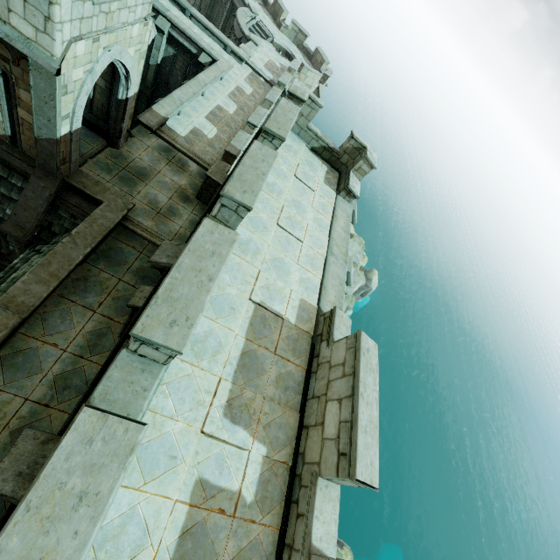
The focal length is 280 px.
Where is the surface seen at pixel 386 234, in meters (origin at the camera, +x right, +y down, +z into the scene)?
(28.05, -12.12, 73.88)

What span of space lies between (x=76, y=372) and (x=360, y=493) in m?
54.7

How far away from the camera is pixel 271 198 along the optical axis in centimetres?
800

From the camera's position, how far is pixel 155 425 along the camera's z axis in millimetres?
3998

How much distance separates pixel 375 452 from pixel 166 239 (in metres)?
9.66

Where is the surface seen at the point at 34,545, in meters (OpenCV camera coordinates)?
(-1.86, 2.01, 2.12)

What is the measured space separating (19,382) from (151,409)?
5.30 m

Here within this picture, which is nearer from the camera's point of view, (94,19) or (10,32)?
(10,32)

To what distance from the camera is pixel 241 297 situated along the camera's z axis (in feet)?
19.2

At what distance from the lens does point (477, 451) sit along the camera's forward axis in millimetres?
54906

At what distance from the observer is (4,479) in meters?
3.06

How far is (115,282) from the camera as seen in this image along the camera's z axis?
29.9ft

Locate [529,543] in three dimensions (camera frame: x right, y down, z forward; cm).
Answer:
(4230, 4467, 4741)

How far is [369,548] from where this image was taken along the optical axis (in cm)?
3206

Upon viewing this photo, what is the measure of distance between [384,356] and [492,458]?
32586 millimetres

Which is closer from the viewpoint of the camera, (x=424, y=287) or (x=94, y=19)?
(x=94, y=19)

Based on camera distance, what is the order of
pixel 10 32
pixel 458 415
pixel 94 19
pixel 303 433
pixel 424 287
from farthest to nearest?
pixel 424 287, pixel 458 415, pixel 94 19, pixel 10 32, pixel 303 433

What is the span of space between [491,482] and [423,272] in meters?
47.8

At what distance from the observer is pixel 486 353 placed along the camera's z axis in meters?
78.3

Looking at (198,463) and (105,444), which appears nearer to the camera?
(105,444)

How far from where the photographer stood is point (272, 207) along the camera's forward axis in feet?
25.7

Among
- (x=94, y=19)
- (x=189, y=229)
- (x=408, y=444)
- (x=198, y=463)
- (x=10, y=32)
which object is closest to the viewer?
(x=198, y=463)

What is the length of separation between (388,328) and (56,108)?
55.4 m
